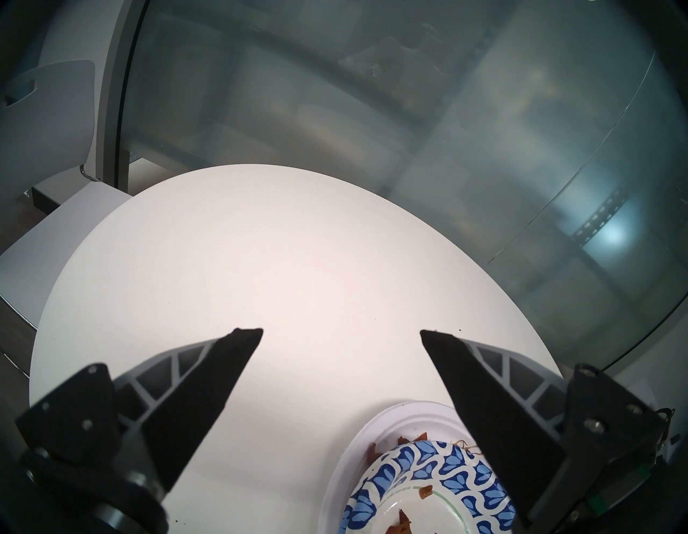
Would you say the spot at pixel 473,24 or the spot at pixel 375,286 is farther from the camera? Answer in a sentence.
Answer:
Comparing how far the spot at pixel 473,24 and the spot at pixel 375,286 are from the camera, the farther is the spot at pixel 473,24.
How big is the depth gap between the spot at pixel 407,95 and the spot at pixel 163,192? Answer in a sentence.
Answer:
Taking the spot at pixel 163,192 as the reference, the spot at pixel 407,95 is farther away by 30.3 centimetres.
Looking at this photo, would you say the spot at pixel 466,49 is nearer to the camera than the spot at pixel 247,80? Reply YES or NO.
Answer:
YES.
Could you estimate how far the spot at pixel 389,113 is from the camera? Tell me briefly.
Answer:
The spot at pixel 389,113 sits 68.7 centimetres from the camera.
